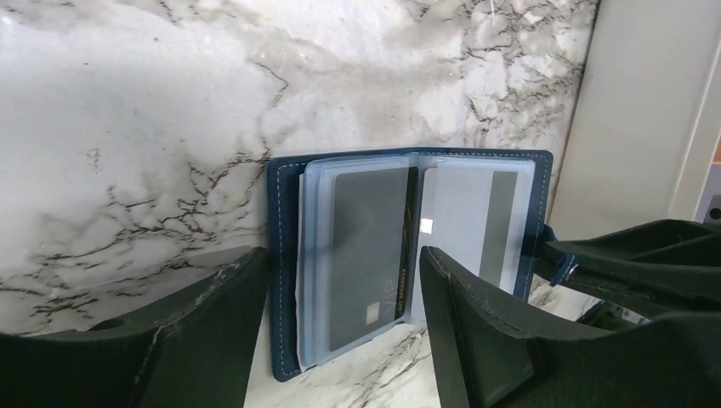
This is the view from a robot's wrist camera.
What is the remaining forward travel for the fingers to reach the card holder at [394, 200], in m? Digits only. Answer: 0.04
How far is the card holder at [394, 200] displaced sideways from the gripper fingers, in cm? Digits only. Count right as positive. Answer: 2
